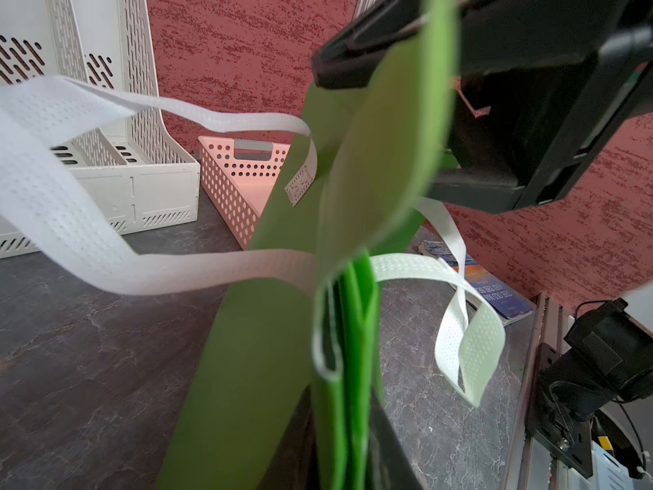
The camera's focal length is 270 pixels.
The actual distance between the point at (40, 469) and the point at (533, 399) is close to 50.0cm.
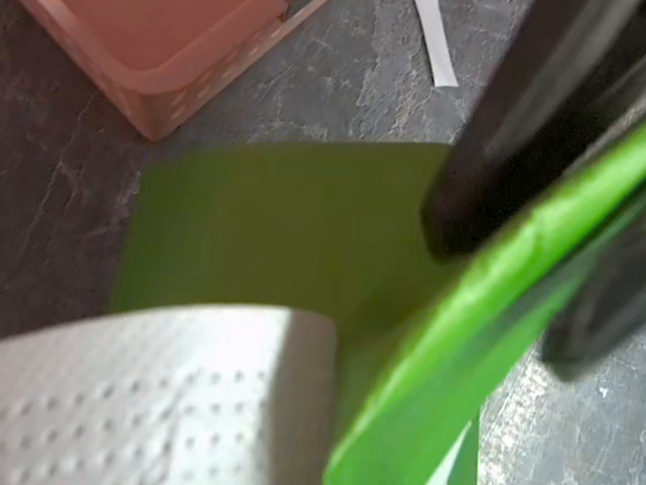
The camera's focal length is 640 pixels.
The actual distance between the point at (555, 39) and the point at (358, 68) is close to 25.4cm.
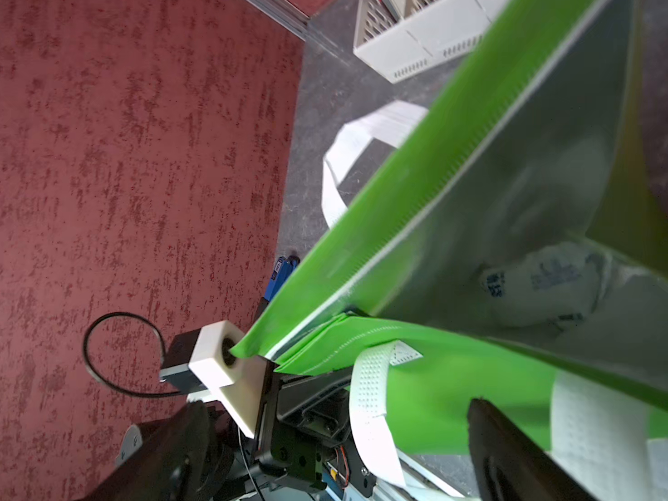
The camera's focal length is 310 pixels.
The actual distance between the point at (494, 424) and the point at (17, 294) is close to 66.2cm.
